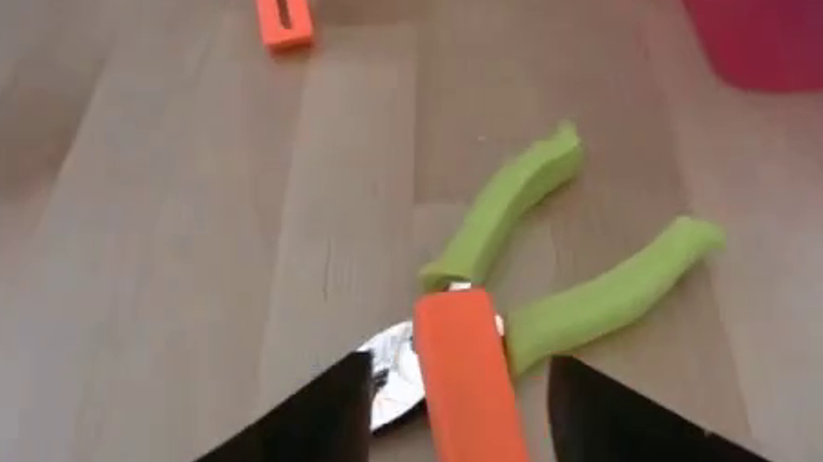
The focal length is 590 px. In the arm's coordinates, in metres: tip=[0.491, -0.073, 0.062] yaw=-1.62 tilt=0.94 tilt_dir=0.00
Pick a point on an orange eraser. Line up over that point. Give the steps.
Orange eraser: pixel (480, 446)
Spot straight below the gripper: (457, 458)
Offset right in the image: about 0.007 m
Offset up in the image: about 0.002 m
Image right, in the arm's axes = (cos(yaw), sin(yaw)) = (cos(-1.62), sin(-1.62)) = (-0.049, -0.999)
Image up, in the arm's axes = (-sin(yaw), cos(yaw)) = (0.999, -0.049)
Move = offset right * image right + offset up * image up = 0.007 * (-0.049, -0.999) + 0.002 * (0.999, -0.049) = (0.002, -0.007) m
Target = tip + move = (0.491, -0.073) + (0.002, -0.007) = (0.493, -0.080) m
Distance to move = sqrt(0.002^2 + (-0.007)^2) = 0.007 m
Lined up before the move (within 0.02 m)? 0.007 < 0.02, so yes
